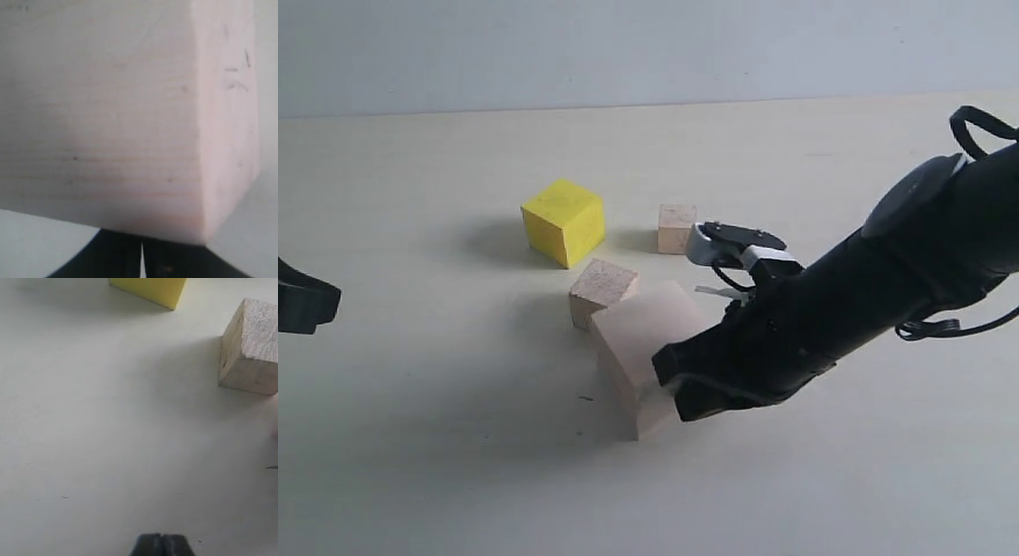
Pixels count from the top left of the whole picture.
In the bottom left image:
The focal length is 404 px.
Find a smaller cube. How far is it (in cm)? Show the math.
Pixel: (263, 344)
Opposite edges: (254, 392), (272, 303)
Span in the image = √((272 − 254)² + (392 − 303)²) = 91 px
Actual span ≈ 6.9 cm
Distance from the camera = focal length × actual span ÷ span in the image = 404 × 6.9 ÷ 91 = 30.6 cm
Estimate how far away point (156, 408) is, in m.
0.322
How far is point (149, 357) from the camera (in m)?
0.332
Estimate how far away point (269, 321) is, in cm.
30.1
